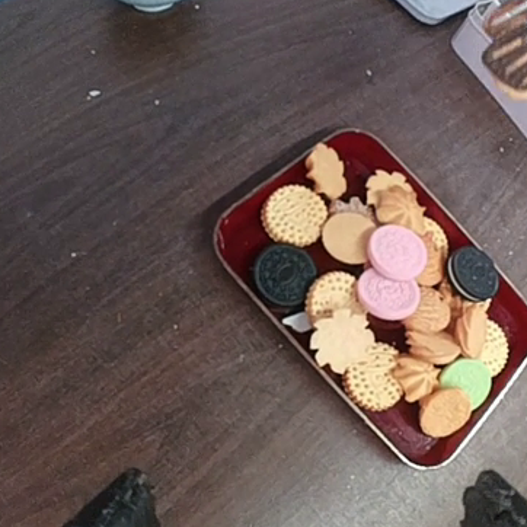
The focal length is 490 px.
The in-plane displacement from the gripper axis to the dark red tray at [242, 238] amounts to 49 mm to the left and 54 mm down.
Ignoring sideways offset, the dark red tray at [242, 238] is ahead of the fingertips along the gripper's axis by 261 mm.
